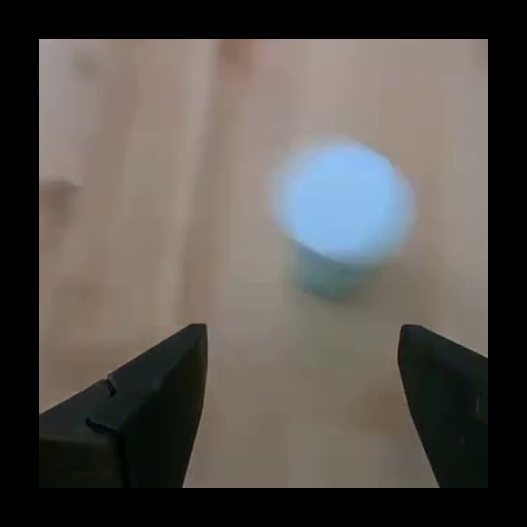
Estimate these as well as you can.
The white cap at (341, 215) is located 35 millimetres from the end effector's fingertips.
